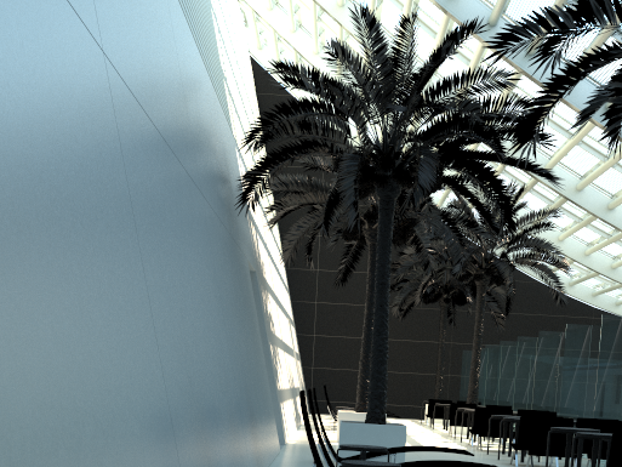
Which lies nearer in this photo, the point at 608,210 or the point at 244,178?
the point at 244,178

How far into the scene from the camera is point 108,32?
7627 millimetres

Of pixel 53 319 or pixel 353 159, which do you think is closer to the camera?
pixel 53 319

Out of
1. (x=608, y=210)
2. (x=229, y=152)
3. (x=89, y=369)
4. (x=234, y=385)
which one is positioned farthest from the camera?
(x=608, y=210)

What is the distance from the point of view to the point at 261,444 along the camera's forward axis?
14.0 metres

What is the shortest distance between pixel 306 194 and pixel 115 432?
17039 mm

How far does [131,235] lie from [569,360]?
15.9 meters

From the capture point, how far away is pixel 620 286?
36.6m

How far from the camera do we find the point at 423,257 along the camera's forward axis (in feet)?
78.5

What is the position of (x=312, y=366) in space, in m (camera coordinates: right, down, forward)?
(0.04, 4.96, 40.73)

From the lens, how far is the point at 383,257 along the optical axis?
1644cm

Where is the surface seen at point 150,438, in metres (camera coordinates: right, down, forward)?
(-0.93, 1.15, 6.03)

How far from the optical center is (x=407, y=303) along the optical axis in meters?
39.8

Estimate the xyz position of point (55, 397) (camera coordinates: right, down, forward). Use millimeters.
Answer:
(-1011, 628, 4170)

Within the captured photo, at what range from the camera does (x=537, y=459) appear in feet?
64.6

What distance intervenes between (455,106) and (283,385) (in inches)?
370

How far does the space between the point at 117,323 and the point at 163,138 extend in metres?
3.98

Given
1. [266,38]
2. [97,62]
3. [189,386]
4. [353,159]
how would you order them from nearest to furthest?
[97,62] < [189,386] < [353,159] < [266,38]

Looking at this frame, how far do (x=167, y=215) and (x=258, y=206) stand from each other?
58.8ft

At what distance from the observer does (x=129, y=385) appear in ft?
18.8

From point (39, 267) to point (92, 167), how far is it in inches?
66.9

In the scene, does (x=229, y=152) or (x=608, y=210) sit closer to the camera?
(x=229, y=152)

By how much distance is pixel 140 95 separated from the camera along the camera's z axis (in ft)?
28.2
